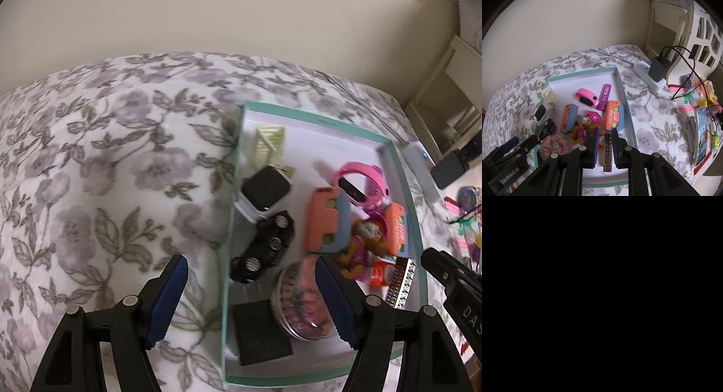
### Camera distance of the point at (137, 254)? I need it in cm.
Somewhere near 18.0 cm.

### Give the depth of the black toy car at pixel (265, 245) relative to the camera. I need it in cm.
Roughly 16.7 cm.

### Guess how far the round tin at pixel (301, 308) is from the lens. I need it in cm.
Its depth is about 12.9 cm.

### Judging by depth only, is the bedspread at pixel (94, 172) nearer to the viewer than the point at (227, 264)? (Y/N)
N

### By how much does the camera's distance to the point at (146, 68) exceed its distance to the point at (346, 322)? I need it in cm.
Depth difference is 25.3 cm.

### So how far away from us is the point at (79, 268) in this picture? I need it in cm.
16.2 cm from the camera.

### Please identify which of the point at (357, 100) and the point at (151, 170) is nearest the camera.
It looks like the point at (151, 170) is nearer.

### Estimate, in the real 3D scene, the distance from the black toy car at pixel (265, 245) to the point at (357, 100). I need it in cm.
It comes to 36.3 cm.

